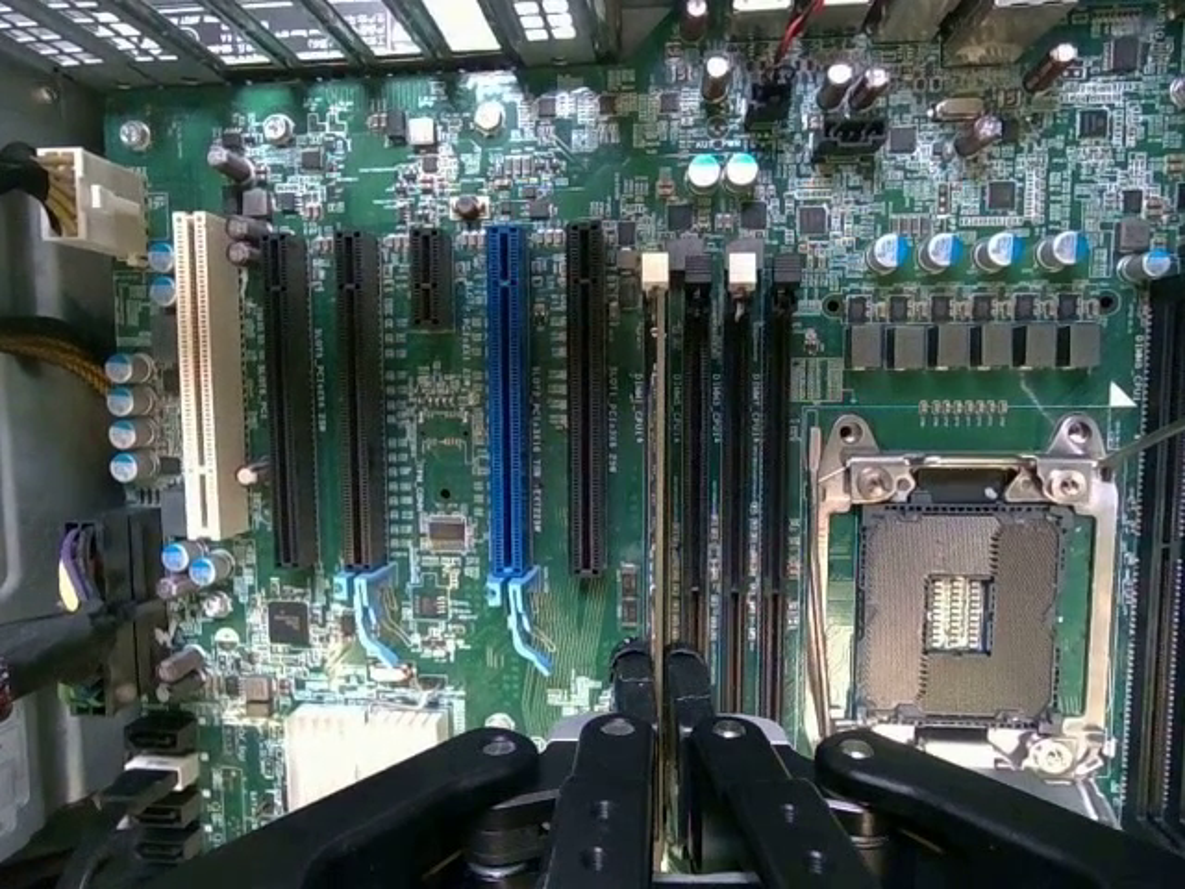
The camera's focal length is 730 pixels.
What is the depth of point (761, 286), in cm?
18.6
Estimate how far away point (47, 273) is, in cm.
19.3
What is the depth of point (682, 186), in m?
0.188
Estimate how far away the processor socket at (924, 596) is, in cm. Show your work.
Real size ≈ 7.8 cm
Edge pixels: (806, 596), (1115, 596)
Size in the image = 1115 − 806 = 309 px
Depth = focal length × real size / size in the image = 730 × 7.8 / 309 = 18.4 cm
